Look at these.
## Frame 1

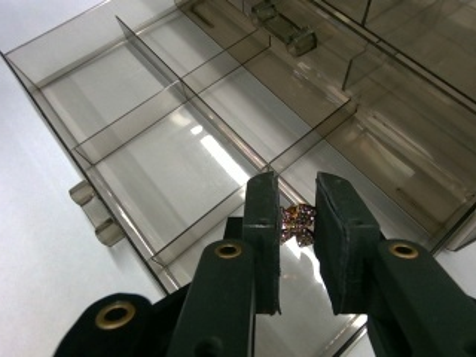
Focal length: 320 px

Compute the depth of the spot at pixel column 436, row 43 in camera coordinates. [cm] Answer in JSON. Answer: {"estimate_cm": 9}
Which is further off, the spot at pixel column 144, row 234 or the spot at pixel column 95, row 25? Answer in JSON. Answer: {"estimate": "spot at pixel column 95, row 25"}
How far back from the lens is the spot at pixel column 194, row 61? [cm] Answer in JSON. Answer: {"estimate_cm": 21}
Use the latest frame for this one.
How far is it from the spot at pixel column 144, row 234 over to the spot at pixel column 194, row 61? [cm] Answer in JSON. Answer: {"estimate_cm": 11}
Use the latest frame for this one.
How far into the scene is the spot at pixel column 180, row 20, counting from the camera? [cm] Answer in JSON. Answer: {"estimate_cm": 23}
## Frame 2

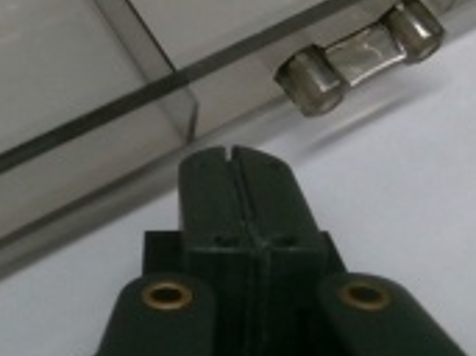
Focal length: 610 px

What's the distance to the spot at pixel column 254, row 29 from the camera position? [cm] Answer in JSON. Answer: {"estimate_cm": 14}
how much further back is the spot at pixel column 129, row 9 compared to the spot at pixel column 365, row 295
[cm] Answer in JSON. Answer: {"estimate_cm": 6}
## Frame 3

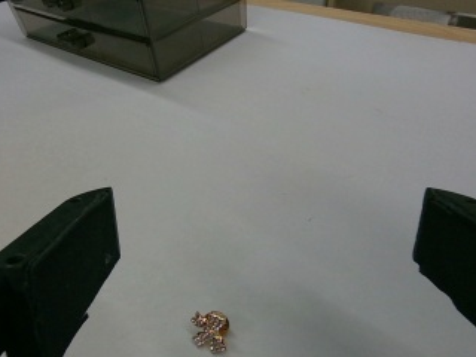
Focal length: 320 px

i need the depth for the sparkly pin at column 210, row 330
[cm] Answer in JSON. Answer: {"estimate_cm": 13}
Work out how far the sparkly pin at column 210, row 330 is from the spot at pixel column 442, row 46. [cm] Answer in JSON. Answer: {"estimate_cm": 32}
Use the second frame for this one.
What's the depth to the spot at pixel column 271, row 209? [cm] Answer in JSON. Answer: {"estimate_cm": 8}
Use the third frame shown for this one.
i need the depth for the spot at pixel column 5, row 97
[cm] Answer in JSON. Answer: {"estimate_cm": 28}
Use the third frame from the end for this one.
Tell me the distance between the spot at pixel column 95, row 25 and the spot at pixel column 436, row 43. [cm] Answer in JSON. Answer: {"estimate_cm": 19}
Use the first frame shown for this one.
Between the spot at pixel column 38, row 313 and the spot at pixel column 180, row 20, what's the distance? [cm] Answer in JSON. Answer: {"estimate_cm": 19}
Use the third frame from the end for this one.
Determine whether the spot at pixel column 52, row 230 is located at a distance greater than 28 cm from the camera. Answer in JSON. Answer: {"estimate": false}
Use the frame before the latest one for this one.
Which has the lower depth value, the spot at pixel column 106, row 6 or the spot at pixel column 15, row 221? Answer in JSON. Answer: {"estimate": "spot at pixel column 15, row 221"}
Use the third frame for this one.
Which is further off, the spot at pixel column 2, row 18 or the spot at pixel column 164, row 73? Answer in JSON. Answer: {"estimate": "spot at pixel column 2, row 18"}
